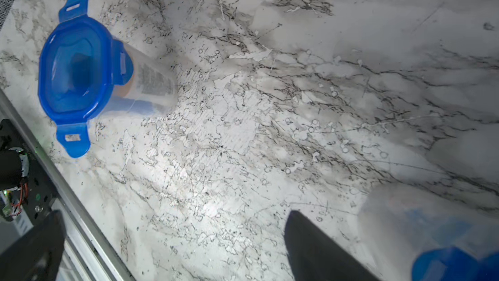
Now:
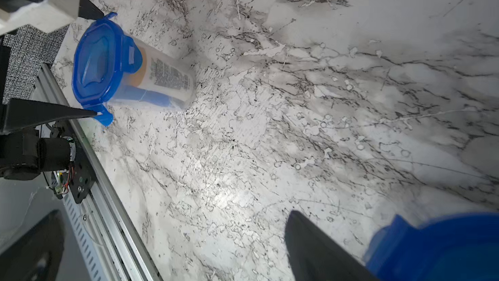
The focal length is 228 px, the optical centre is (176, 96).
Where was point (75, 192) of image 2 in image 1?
[31, 213]
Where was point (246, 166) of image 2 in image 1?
[236, 172]
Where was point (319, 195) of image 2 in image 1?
[309, 197]
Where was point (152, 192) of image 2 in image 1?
[131, 206]
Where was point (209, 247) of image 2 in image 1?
[199, 258]
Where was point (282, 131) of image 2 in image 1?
[271, 137]
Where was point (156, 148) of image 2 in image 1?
[134, 157]
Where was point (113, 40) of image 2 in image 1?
[98, 44]
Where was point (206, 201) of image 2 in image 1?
[194, 210]
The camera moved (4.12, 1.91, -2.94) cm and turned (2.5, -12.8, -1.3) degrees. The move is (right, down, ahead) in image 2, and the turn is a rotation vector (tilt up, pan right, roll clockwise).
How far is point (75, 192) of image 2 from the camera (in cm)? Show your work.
In image 1: (31, 213)
Lens distortion: small, but non-square pixels can throw off triangulation
Depth ≈ 45.3 cm
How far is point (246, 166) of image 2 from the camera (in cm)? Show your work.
In image 1: (236, 172)
Lens distortion: small
With the camera's turn undone = (236, 172) rotated by (-2.5, 12.8, 1.3) degrees = (294, 193)
Shift in x = 294 - 246 = 48 px
Pixels from centre = 294 - 176 = 118 px
Depth = (focal length × move right - pixels from centre × move ahead) / shift = (228 × 4.12 - 118 × (-2.94)) / 48 = (939.36 - (-346.92)) / 48 = 1286.28 / 48 = 26.8 cm
